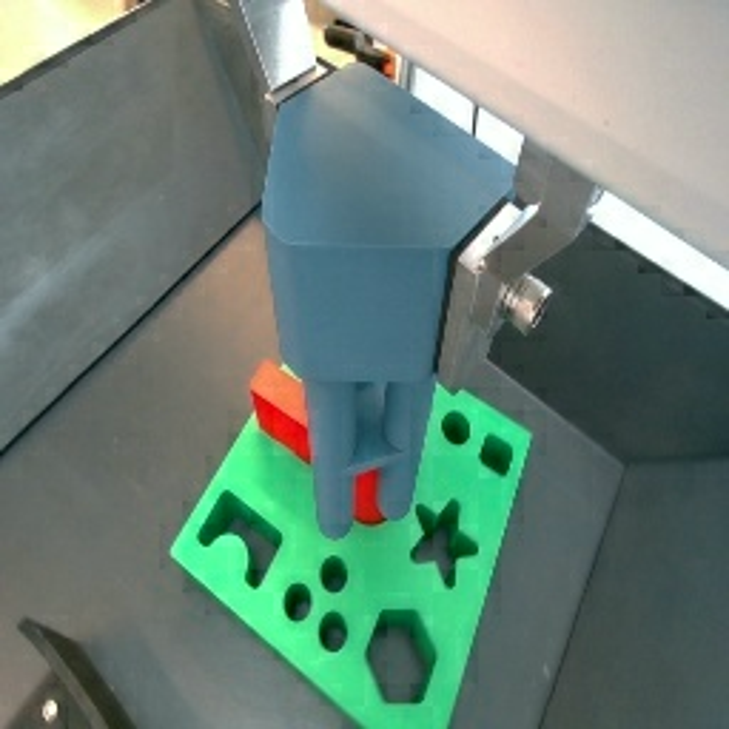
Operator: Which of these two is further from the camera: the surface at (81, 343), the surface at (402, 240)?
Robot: the surface at (81, 343)
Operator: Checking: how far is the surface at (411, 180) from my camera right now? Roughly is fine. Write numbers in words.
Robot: one hundred eighteen millimetres
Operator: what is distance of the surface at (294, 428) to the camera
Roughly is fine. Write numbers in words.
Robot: three hundred fifty-eight millimetres
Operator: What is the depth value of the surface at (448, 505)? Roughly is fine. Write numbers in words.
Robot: three hundred eighty-five millimetres
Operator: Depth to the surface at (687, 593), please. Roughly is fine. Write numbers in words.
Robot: three hundred forty-one millimetres
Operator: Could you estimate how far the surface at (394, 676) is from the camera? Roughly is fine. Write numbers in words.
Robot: three hundred sixty-one millimetres
